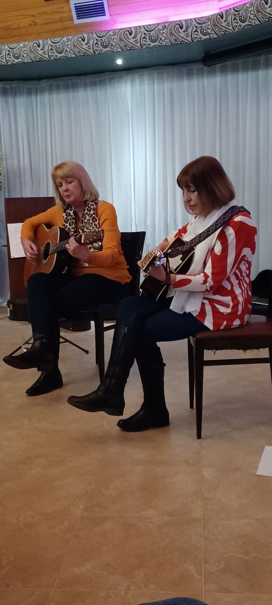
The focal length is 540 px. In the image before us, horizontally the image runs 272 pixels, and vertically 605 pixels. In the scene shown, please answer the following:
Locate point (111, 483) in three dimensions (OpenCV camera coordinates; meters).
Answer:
(-0.09, 0.62, 1.88)

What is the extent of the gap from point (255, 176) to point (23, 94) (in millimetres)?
2318

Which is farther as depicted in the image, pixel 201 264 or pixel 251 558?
pixel 201 264

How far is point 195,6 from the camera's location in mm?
4219

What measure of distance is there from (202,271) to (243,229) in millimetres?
227

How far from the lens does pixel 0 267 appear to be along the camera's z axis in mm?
5398

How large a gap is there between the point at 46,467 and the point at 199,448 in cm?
59

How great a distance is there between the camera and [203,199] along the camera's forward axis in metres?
2.16

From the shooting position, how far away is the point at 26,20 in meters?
4.46

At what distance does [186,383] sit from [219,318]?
893 mm

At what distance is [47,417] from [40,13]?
11.4 feet

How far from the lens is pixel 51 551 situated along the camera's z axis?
1.51 meters

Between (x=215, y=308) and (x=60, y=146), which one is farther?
(x=60, y=146)

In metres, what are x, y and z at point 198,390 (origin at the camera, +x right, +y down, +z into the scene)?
(0.24, 0.34, 2.13)

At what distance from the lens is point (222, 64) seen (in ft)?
14.8

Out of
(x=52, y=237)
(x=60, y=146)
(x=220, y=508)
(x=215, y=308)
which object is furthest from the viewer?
(x=60, y=146)

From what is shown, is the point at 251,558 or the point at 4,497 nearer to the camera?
the point at 251,558

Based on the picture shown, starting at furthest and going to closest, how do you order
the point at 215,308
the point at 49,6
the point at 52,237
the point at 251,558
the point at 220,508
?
the point at 49,6 → the point at 52,237 → the point at 215,308 → the point at 220,508 → the point at 251,558

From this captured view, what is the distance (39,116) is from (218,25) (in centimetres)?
205

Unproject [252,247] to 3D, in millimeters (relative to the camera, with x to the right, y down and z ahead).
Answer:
(459, -215, 2145)

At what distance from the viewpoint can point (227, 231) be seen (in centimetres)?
209

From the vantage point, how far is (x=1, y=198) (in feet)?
17.5

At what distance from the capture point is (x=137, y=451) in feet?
6.91
